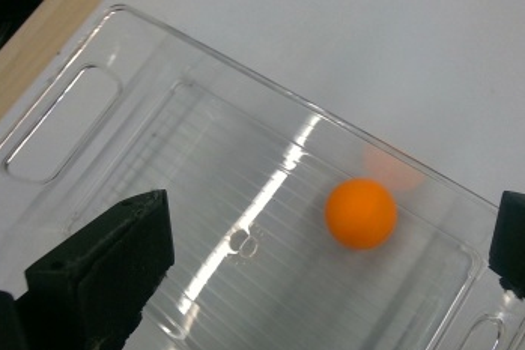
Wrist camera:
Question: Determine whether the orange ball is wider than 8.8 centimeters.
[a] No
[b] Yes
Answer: a

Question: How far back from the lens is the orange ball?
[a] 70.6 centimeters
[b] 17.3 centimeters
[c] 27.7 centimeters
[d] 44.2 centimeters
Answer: b

